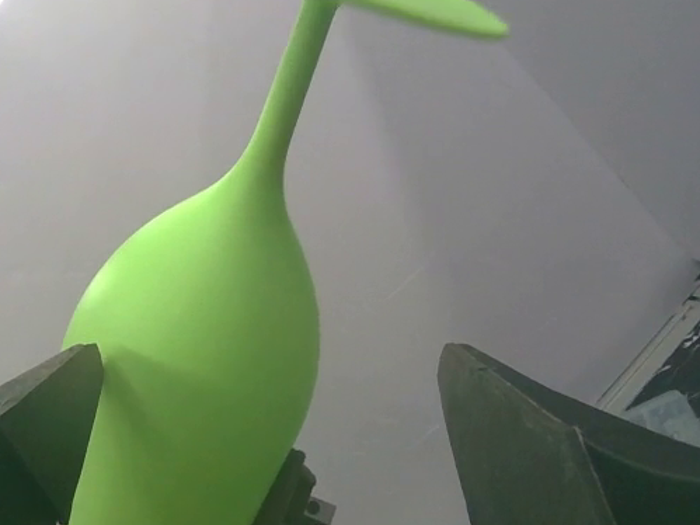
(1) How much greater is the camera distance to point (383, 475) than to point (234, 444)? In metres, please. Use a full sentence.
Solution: Subtracting the depth of point (234, 444) from that of point (383, 475) gives 0.732 metres.
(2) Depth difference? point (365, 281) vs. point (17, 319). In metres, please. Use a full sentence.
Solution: The depth gap between point (17, 319) and the farther point (365, 281) is 0.128 metres.
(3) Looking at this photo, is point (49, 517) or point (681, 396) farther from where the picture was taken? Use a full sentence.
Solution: Comparing point (681, 396) and point (49, 517), the more distant object is point (681, 396).
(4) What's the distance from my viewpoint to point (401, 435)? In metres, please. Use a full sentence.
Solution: Along the camera's viewing axis, point (401, 435) is 0.891 metres out.
